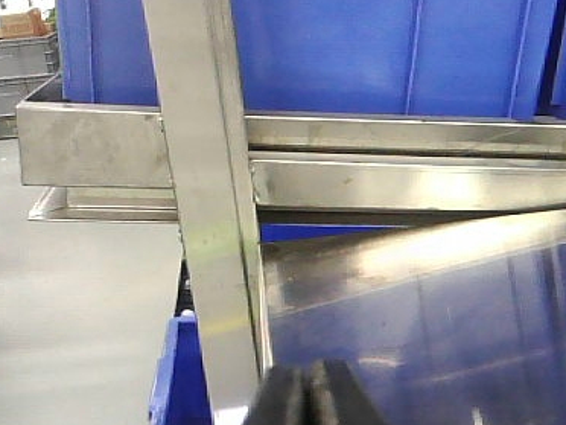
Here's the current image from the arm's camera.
(1) I'd like the distance from the camera to the spot at pixel (102, 207).
A) 68 centimeters
B) 194 centimeters
C) 96 centimeters
D) 137 centimeters
Solution: A
(2) I'd like the distance from the camera to the spot at pixel (175, 28).
A) 36 centimeters
B) 56 centimeters
Solution: B
(3) I'd like the distance from the camera to the spot at pixel (337, 259).
A) 116 centimeters
B) 230 centimeters
C) 58 centimeters
Solution: C
(4) I'd like the distance from the camera to the spot at pixel (98, 282).
A) 489 centimeters
B) 922 centimeters
C) 137 centimeters
D) 259 centimeters
Solution: D
